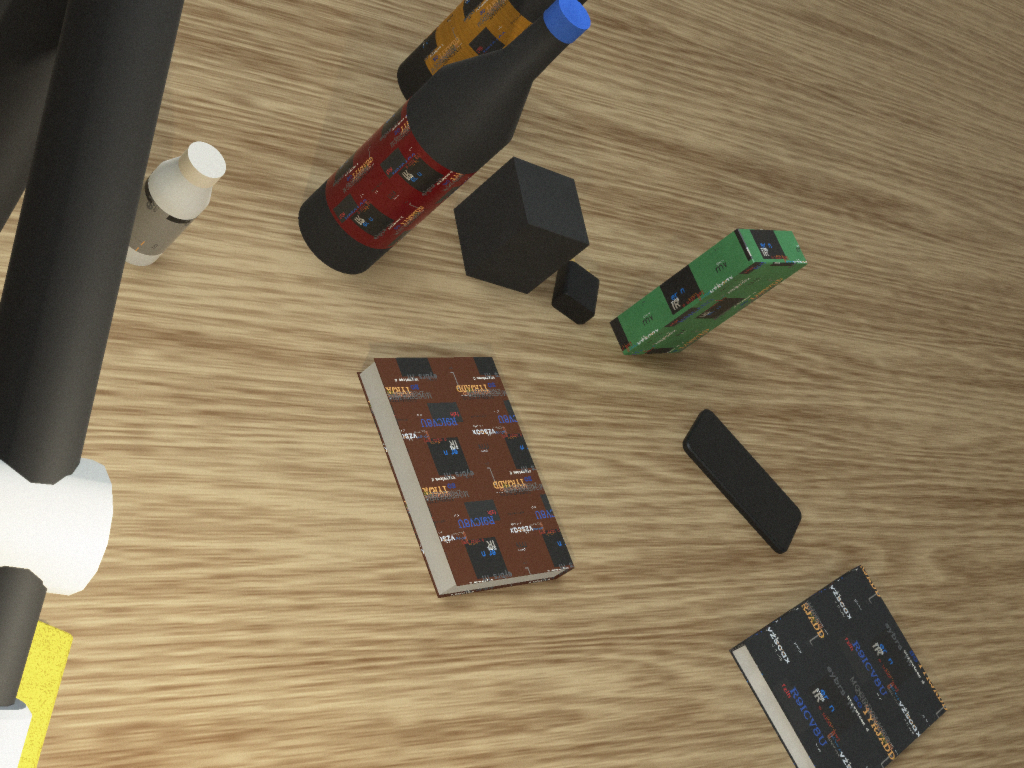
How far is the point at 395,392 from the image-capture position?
122.2 centimetres

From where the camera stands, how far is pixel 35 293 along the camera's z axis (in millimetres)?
591

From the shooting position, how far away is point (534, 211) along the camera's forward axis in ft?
4.425

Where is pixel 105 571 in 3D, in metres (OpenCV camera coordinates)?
(-0.260, 0.120, 1.004)

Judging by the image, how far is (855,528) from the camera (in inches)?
63.16

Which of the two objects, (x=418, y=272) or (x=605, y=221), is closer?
(x=418, y=272)

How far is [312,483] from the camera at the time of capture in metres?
1.154

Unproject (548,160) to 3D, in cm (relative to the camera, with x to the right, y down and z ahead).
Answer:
(3.6, -22.2, 156.4)

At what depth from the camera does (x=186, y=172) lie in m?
1.082

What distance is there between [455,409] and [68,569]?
0.667 metres

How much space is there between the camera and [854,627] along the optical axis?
1483mm

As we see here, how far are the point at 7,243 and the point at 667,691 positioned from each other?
629 mm

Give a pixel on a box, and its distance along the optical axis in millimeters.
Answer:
[708, 291], 1416 millimeters

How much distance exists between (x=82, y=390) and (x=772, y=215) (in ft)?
4.294

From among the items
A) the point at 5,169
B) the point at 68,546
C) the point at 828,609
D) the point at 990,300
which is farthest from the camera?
the point at 990,300

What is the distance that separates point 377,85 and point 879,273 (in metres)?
0.757

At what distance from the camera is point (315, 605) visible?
110.1cm

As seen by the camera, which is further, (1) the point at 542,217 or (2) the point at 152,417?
(1) the point at 542,217
